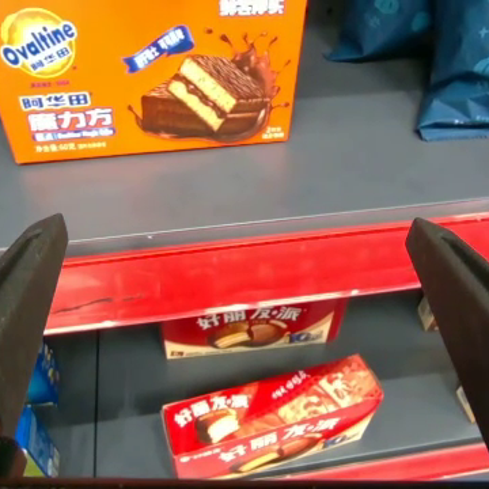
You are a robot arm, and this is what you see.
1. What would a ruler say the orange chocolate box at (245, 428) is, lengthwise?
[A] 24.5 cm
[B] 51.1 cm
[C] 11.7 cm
[A] 24.5 cm
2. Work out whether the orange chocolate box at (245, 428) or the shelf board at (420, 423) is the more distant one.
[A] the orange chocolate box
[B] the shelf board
[B] the shelf board
